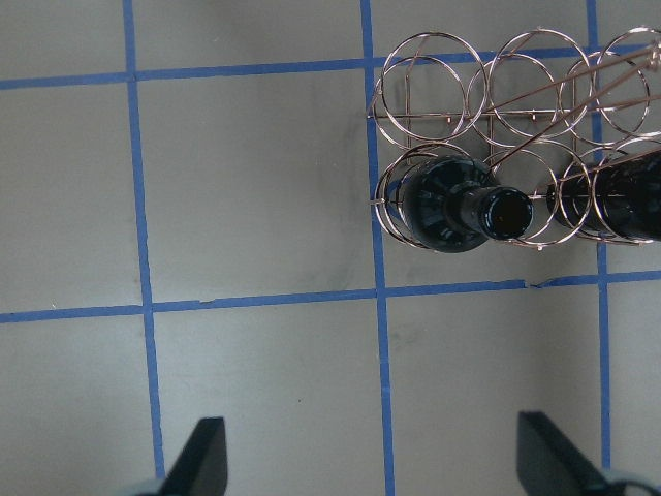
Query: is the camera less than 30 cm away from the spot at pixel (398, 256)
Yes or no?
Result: No.
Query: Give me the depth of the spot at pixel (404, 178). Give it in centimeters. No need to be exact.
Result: 38 cm.
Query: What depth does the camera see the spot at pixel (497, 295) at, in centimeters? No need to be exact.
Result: 50 cm.
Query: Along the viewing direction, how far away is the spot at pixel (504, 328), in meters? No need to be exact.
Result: 0.51 m.
